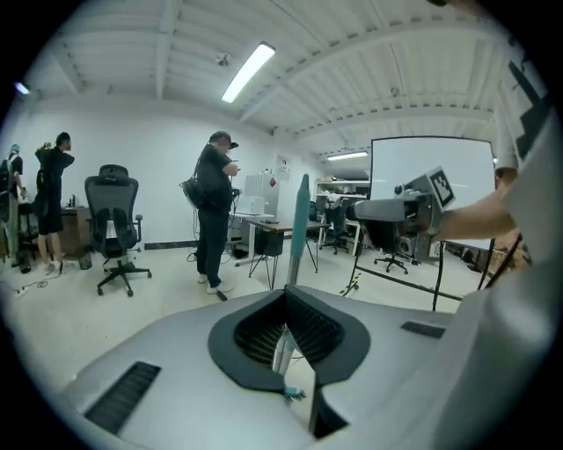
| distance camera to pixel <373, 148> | 4 feet. |
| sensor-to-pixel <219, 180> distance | 3 feet. |
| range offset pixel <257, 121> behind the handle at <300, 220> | 8 feet. |
